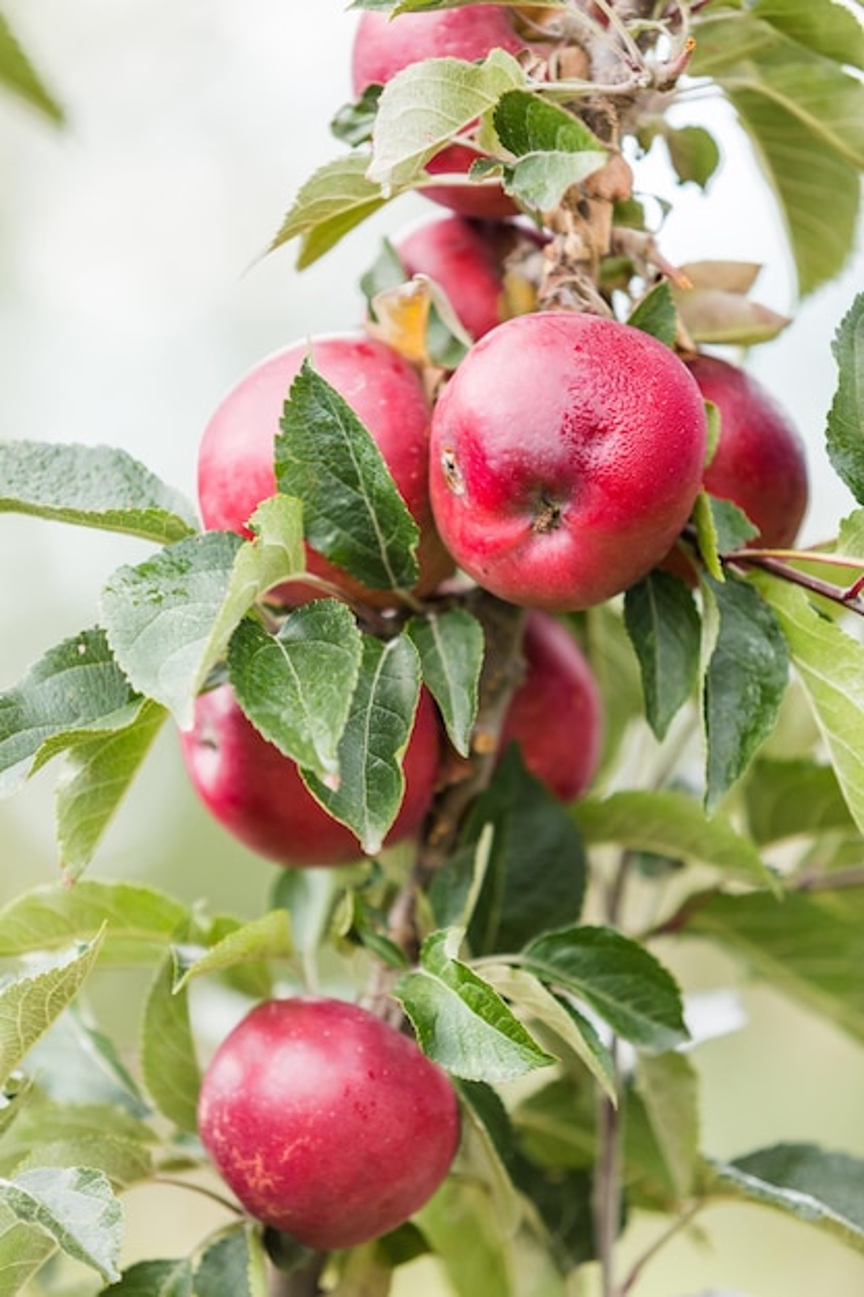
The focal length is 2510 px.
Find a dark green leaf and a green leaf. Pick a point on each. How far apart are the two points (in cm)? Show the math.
Dark green leaf: pixel (344, 487), depth ≈ 63.4 cm
Green leaf: pixel (740, 682), depth ≈ 64.2 cm
Offset in the image plane ≈ 11.3 cm
Depth offset = 64.2 - 63.4 = 0.8 cm
Total distance = sqrt(offset in the image plane^2 + depth offset^2) = sqrt(11.3^2 + 0.8^2) = 11.3 cm
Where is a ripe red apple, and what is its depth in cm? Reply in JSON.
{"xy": [564, 458], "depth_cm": 61.1}
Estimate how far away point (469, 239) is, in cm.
72.6
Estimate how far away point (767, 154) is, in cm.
77.3
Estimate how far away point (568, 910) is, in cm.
74.5
